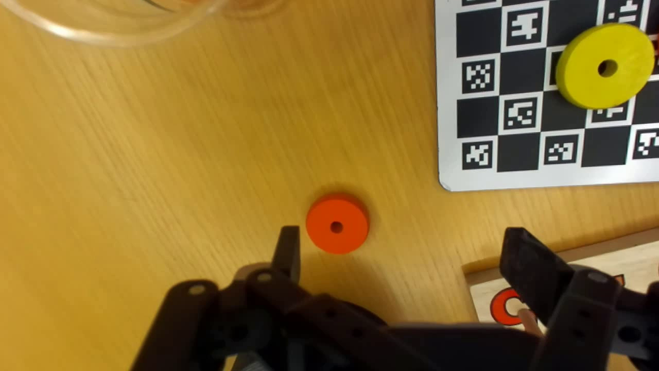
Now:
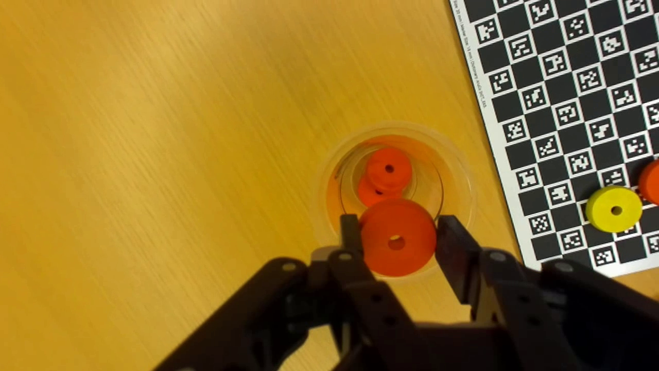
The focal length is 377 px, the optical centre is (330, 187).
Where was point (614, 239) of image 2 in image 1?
[587, 125]
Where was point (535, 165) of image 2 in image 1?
out of view
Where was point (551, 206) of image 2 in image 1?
[504, 47]
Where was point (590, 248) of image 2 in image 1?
[543, 133]
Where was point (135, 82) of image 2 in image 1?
out of view
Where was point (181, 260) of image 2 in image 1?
out of view
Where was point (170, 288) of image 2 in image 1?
out of view
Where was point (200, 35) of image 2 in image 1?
out of view
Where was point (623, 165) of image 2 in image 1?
out of view
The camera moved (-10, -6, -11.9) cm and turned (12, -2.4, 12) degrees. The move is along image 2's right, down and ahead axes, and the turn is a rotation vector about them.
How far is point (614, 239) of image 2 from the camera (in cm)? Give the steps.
In image 1: (587, 125)
Lens distortion: small
Corrected for the turn = (587, 125) rotated by (-12, 2.4, -12) degrees = (593, 150)
Disparity in y = 150 - 239 = -89 px
Pixels from centre = 150 - 187 = -37 px
Depth = (focal length * move down - pixels from centre * move ahead) / disparity = (377 * (-6) - (-37) * (-11.9)) / (-89) = (-2262 - 440.3) / (-89) = -2702.3 / (-89) = 30.4 cm
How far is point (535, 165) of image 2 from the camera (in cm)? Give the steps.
In image 1: out of view, so can't triangulate
Depth by eye: about 30.3 cm
